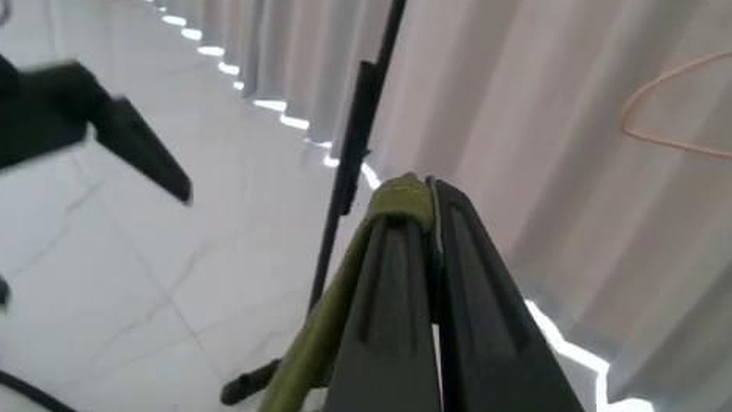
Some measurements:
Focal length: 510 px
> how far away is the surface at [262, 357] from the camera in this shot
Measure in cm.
119.3cm or so.
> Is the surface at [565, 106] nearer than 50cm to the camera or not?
no
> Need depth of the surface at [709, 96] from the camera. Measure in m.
I'd estimate 0.998m.
